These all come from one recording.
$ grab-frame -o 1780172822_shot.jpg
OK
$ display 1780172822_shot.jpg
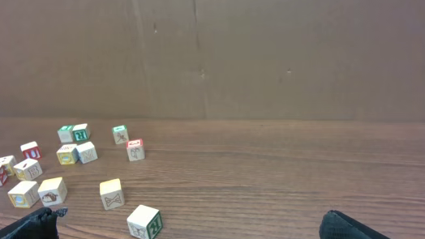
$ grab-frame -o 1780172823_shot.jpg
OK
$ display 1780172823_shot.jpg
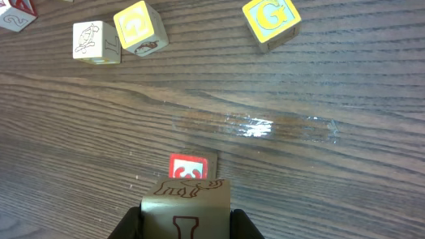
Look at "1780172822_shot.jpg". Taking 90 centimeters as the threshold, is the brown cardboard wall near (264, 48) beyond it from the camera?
No
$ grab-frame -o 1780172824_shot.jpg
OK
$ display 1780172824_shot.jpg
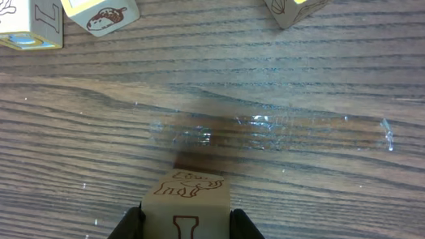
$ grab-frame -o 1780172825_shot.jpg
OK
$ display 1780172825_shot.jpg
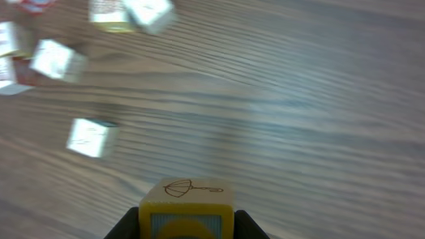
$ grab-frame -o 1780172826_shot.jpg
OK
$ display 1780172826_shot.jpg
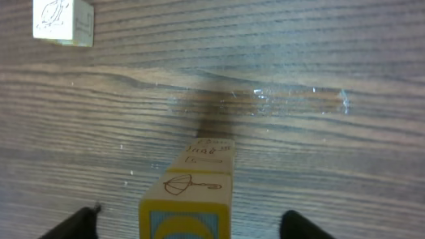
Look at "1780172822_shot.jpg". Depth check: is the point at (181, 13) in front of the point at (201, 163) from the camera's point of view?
No
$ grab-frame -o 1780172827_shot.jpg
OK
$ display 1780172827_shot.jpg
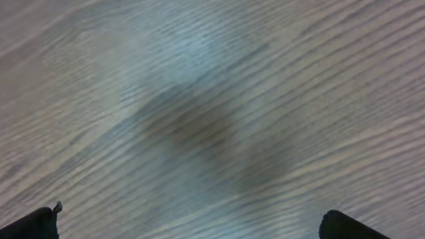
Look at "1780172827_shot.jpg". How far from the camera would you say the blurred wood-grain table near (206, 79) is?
24.7 centimeters
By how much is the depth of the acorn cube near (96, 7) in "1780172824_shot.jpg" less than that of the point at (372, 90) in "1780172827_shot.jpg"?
13.3 centimeters
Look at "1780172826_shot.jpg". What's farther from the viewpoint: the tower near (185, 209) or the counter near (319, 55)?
The counter
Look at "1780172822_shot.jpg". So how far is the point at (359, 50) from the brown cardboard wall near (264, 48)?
18.0 centimeters
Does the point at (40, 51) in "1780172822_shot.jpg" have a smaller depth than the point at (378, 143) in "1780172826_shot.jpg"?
No
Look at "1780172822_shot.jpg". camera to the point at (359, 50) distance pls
52.7 centimeters
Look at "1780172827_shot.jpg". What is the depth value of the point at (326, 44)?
25.1 centimeters
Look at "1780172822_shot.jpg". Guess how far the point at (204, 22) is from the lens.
56.9 centimeters
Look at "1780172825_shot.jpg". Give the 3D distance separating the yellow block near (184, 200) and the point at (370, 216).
22.9 centimeters
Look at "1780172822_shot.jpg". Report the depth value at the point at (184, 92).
64.9 centimeters
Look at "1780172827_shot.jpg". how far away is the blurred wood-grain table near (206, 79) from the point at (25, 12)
17.5 centimeters
